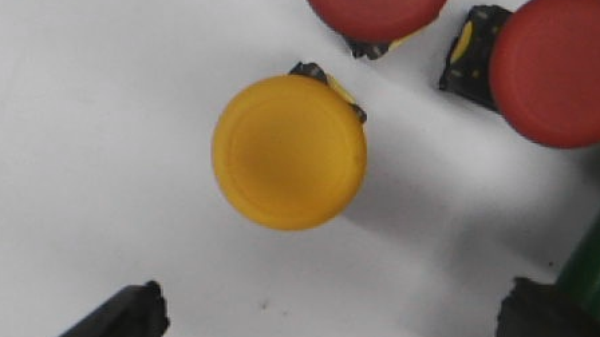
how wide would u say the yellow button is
It's about 3.8cm across.

